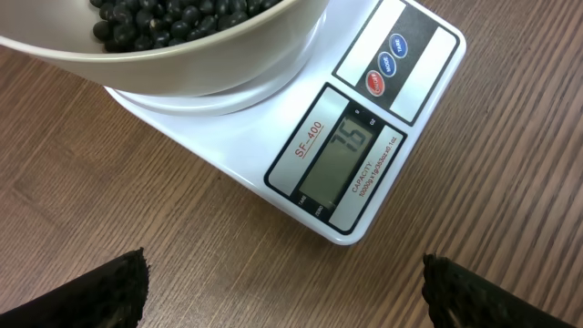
**Question:** Is the scale at (365, 156) on the left or right of the gripper as seen in the photo?
Options: left | right
**Answer:** right

**Question:** What forward advance puts the fingertips level with the scale at (365, 156)?
Options: 45 mm | 80 mm
**Answer:** 80 mm

